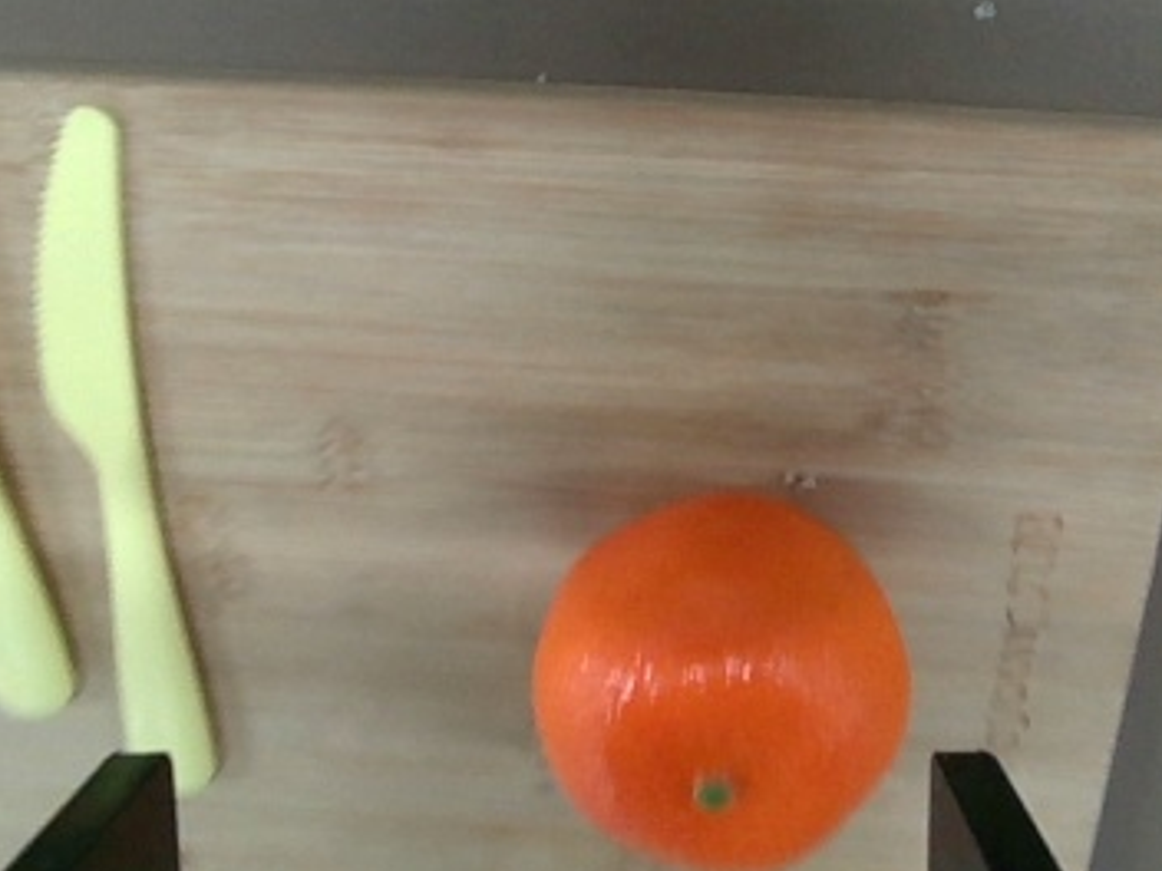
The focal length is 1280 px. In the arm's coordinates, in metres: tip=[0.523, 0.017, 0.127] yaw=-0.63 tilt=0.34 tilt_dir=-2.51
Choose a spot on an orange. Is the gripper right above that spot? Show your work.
Orange: at (717, 664)
Spot straight below the gripper: (644, 371)
Error right in the picture: about 0.019 m
Error up in the picture: about -0.032 m
Picture right, in the arm's axes = (cos(yaw), sin(yaw)) = (cos(-0.63), sin(-0.63)) = (0.808, -0.589)
Picture up, in the arm's axes = (-sin(yaw), cos(yaw)) = (0.589, 0.808)
Move = error right * picture right + error up * picture up = 0.019 * (0.808, -0.589) + (-0.032) * (0.589, 0.808) = (-0.003, -0.037) m
New position = tip + move = (0.523, 0.017) + (-0.003, -0.037) = (0.520, -0.020) m
Length of the move = sqrt((-0.003)^2 + (-0.037)^2) = 0.037 m
Lined up (within 0.02 m)? 0.037 >= 0.02, so no
